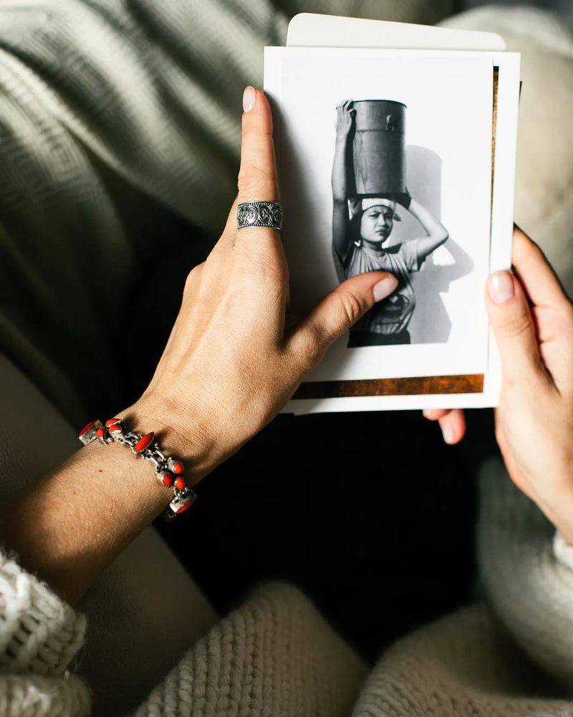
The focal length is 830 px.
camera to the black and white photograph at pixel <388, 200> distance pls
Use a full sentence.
Seen from the camera, the black and white photograph at pixel <388, 200> lies at a depth of 0.399m.

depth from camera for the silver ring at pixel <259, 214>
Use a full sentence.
From where the picture was taken, the silver ring at pixel <259, 214> is about 0.367m away.

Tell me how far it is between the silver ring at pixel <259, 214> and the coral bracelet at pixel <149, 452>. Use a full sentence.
The Euclidean distance from the silver ring at pixel <259, 214> to the coral bracelet at pixel <149, 452> measures 0.114m.

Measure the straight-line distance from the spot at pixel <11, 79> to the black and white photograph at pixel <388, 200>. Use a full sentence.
From the spot at pixel <11, 79> to the black and white photograph at pixel <388, 200> it is 0.183m.

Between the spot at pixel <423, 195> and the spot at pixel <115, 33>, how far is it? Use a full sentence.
The distance separating the spot at pixel <115, 33> and the spot at pixel <423, 195> is roughly 0.166m.

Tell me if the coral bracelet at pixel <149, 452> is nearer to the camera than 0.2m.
no

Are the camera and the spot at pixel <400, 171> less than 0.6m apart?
yes

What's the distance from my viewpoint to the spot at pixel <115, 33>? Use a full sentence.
Judging by eye, the spot at pixel <115, 33> is 0.396m from the camera.

